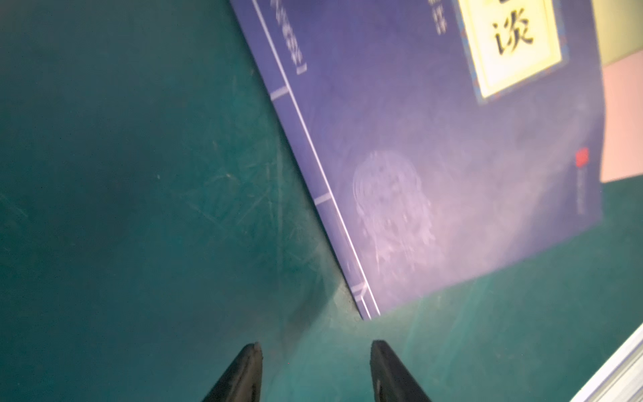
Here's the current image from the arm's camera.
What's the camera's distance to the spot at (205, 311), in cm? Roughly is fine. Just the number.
13
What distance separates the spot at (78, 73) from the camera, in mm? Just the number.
101
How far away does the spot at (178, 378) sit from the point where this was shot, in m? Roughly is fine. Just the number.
0.13
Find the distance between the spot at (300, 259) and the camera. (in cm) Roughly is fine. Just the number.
12
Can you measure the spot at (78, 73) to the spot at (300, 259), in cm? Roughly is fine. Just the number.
13
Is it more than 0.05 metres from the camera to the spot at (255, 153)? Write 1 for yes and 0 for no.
1
